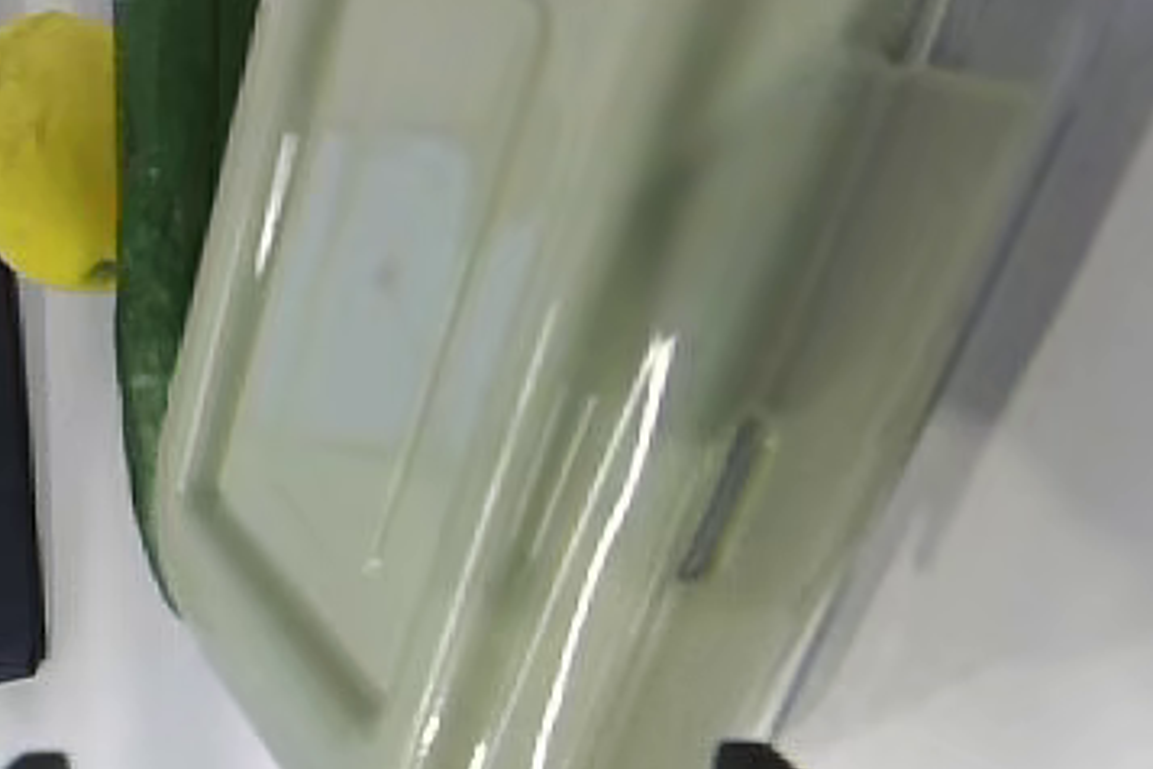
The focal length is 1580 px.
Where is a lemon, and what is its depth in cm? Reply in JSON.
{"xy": [40, 153], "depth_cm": 32.6}
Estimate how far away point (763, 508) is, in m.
0.152
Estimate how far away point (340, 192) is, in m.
0.189
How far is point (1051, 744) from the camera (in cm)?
17.8
